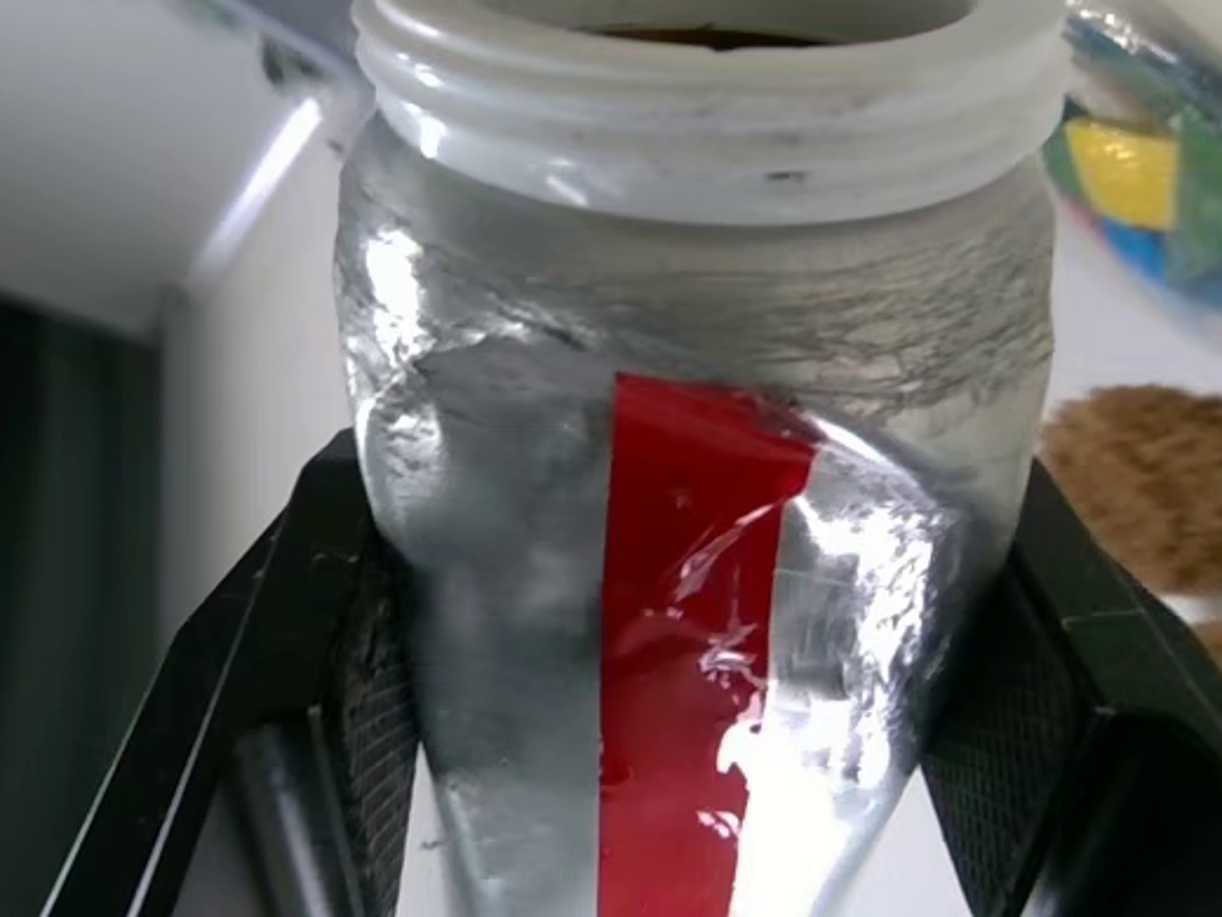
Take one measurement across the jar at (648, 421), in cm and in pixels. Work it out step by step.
Physical span ≈ 4.6 cm
Opposite edges: (354, 406), (1032, 441)
Span in the image = √((1032 − 354)² + (441 − 406)²) = 679 px
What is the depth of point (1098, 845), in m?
0.06
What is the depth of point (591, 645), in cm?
6.3
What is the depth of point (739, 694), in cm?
6.3
